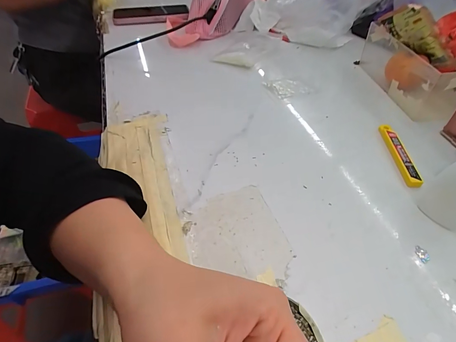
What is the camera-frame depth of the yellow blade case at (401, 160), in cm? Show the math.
Opposite edges: (383, 124), (417, 187)
Real span across the view ≈ 8.6 cm
Span in the image = sqrt((417 - 383)^2 + (187 - 124)^2) = 72 px
Focal length ≈ 280 px
Depth = focal length * real span / span in the image = 280 * 8.6 / 72 = 33.4 cm
